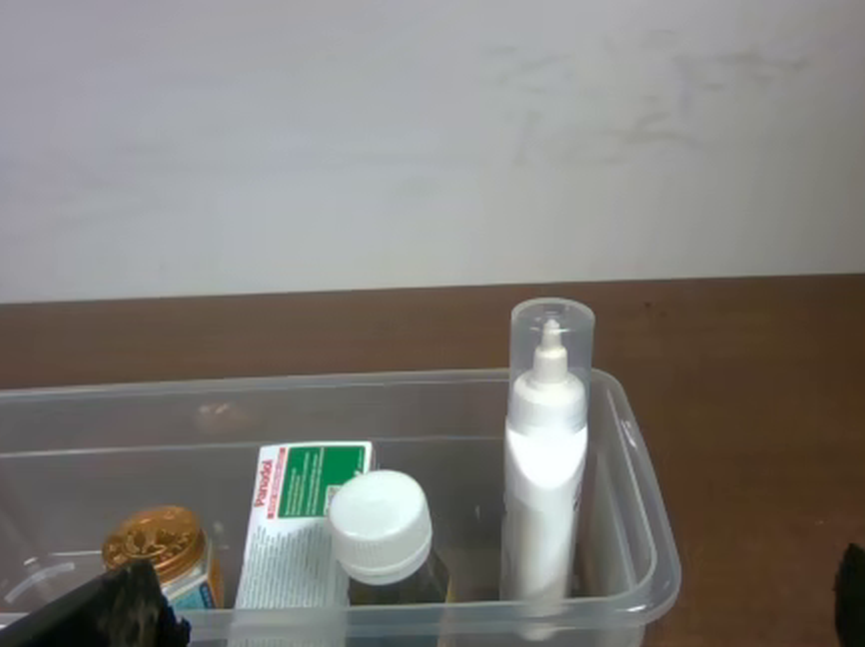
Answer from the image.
**If a detector's box slid from the white bottle at [552, 322] onto the white cap at [380, 516] by mistake, did it slide left or right?**
left

**Once the image is turned upside down by a half-turn rotation, is the white cap at [380, 516] on the right or left of the white bottle at [552, 322]?**
right

